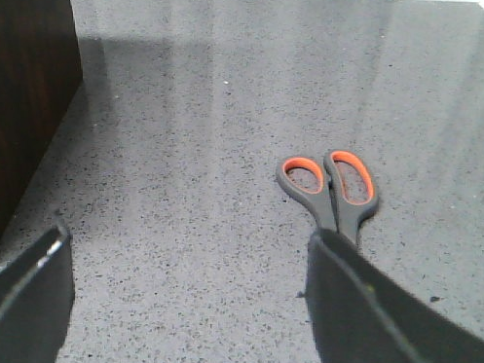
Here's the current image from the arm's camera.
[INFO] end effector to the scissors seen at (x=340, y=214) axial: 21 centimeters
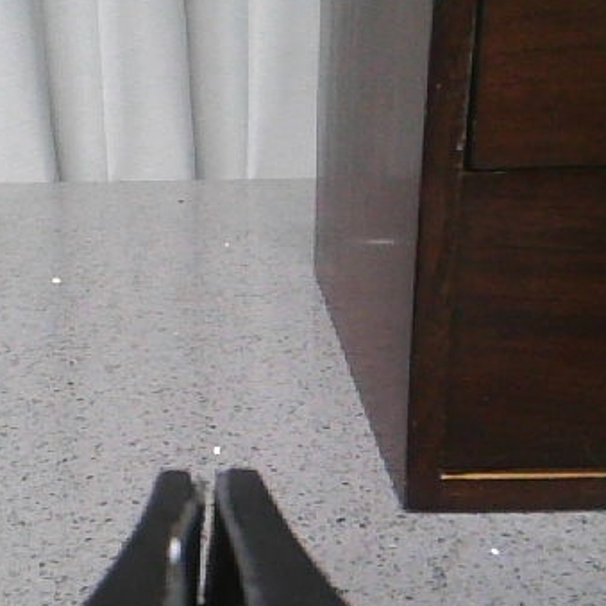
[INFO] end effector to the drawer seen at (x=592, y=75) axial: 15 centimeters
